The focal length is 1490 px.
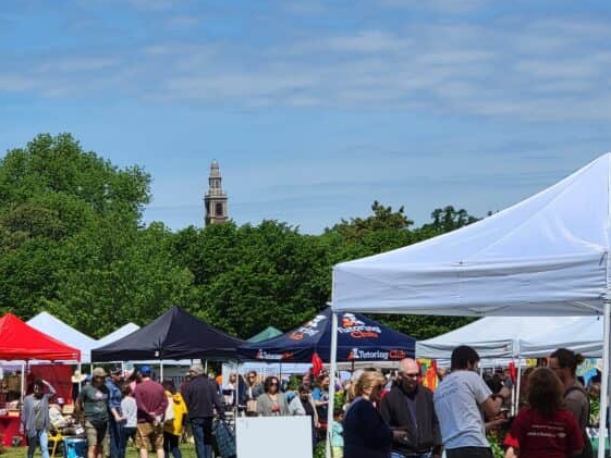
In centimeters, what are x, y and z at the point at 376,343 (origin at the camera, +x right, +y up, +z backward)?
(138, -224, -2927)

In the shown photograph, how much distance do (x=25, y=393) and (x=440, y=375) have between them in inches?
408

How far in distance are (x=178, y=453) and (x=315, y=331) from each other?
24.2 feet

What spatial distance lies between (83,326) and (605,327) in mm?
57129

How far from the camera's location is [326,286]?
6991 cm

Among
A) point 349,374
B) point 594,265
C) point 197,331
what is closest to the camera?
point 594,265

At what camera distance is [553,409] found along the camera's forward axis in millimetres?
10347

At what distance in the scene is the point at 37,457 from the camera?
88.0 ft

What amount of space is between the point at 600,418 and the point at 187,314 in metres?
18.6

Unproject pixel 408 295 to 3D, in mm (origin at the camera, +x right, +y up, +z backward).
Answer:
(816, -524, -11819)

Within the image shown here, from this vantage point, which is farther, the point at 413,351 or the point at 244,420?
the point at 413,351

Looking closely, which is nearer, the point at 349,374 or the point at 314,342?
the point at 314,342

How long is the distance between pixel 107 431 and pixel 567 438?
13923 millimetres

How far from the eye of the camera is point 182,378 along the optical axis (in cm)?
4512

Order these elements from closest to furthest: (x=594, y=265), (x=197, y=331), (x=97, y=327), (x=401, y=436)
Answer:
(x=594, y=265)
(x=401, y=436)
(x=197, y=331)
(x=97, y=327)

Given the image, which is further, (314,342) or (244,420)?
(314,342)

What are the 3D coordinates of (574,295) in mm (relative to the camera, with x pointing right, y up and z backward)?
(1906, -471, -10657)

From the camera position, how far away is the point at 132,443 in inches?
1235

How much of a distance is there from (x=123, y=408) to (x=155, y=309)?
43.7m

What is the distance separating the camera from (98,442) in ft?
70.8

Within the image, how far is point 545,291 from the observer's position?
1081 cm

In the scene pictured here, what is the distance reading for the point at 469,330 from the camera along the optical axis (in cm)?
3231

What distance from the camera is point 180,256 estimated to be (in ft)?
245
